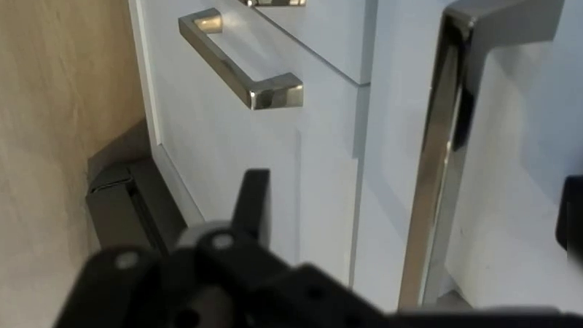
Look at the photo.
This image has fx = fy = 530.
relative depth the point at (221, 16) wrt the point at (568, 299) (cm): 22.2
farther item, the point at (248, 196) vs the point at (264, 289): point at (248, 196)
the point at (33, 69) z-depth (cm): 82.2
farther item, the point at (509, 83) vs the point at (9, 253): point at (9, 253)
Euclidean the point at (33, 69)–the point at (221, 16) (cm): 54.9
